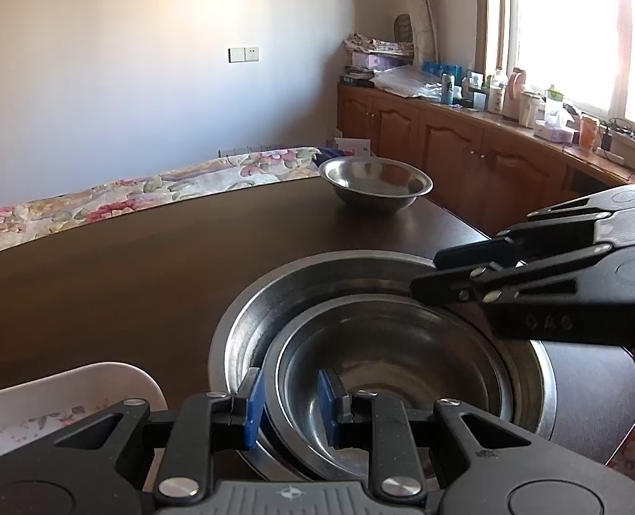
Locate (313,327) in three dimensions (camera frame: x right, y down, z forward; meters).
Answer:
(-0.002, 0.037, 0.194)

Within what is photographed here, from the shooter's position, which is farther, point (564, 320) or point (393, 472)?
point (564, 320)

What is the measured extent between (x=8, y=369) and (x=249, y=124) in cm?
206.1

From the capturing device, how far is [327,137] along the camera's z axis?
2325 mm

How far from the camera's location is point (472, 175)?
56.28 inches

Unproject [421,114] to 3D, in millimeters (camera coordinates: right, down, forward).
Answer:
(484, -665, 1610)

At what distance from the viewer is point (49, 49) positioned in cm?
133.1

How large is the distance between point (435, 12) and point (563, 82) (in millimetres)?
826

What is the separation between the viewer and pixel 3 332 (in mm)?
234

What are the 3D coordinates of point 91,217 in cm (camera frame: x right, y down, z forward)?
(-69.6, -13.7, 101.6)

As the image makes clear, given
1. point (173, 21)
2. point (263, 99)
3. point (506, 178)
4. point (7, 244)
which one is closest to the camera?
point (7, 244)

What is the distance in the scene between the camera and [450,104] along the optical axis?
1566 mm

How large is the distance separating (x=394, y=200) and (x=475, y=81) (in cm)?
160.8

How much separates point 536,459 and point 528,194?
4.488ft

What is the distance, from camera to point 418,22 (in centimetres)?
176.0

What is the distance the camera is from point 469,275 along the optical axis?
17.1cm

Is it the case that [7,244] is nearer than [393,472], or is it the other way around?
[393,472]

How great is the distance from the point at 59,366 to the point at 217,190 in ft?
3.351

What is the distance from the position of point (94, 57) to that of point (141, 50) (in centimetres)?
25.5

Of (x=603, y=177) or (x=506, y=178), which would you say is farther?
(x=506, y=178)

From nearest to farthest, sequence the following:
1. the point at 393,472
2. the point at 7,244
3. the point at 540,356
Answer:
the point at 393,472, the point at 540,356, the point at 7,244

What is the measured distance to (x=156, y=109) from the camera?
1786 millimetres

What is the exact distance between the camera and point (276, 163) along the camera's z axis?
136.6cm
